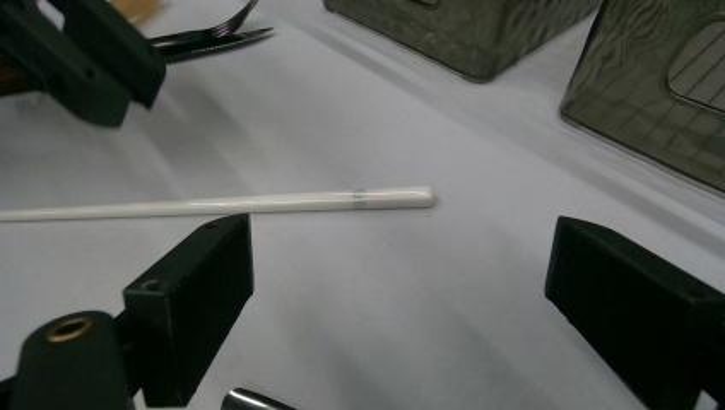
Between the spot at pixel (406, 178) and the spot at pixel (347, 33), how far is it, in mm? Roughly is fine. 139 millimeters
Is the spot at pixel (347, 33) more in the foreground than the spot at pixel (471, 57)? Write 1 for yes and 0 for no. 0
What's the camera depth reading for the spot at pixel (194, 192), in mm? Roughly is fine. 172 millimeters
I want to know how far the spot at pixel (406, 178) is from the camera. Measure in mm. Roughly is fine. 168 millimeters
depth of the spot at pixel (255, 147)
Measure in mm. Roughly is fine. 187 millimeters
How far off is the spot at pixel (194, 192) from the spot at pixel (255, 147), in mm? Roughly is fine. 37 millimeters
